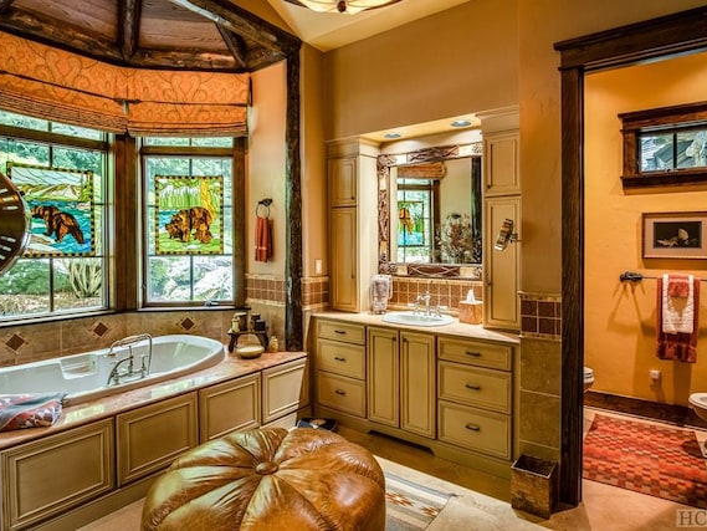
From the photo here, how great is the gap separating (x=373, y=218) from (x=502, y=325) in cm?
149

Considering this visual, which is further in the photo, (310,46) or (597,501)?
(310,46)

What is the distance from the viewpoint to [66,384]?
3138 mm

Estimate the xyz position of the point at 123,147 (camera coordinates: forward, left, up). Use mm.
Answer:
(3823, 1997, 1026)

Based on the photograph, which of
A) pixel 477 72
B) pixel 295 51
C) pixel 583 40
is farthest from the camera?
pixel 295 51

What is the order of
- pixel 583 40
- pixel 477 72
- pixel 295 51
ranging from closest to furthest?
pixel 583 40
pixel 477 72
pixel 295 51

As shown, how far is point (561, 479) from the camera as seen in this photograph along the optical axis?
247 centimetres

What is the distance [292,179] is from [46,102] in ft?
6.16

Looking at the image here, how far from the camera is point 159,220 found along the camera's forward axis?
157 inches

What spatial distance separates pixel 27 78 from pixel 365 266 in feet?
9.53

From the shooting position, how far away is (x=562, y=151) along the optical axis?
2.41 meters

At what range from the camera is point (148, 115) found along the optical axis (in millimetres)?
3794

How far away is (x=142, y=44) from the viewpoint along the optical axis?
3.81 metres

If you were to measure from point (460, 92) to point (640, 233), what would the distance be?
2031 mm

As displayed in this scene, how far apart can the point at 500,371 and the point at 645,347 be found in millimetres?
1876

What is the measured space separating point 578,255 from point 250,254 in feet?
9.10

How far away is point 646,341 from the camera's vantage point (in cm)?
375

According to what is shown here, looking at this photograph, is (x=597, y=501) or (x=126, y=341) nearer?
(x=597, y=501)

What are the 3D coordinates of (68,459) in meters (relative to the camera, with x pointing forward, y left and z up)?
(2.28, 1.47, -1.00)

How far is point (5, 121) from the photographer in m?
3.22

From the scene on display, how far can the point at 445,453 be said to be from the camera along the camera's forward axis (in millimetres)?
3053

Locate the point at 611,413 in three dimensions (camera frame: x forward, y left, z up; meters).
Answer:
(3.76, -2.25, -1.29)

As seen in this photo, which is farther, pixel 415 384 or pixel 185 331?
pixel 185 331
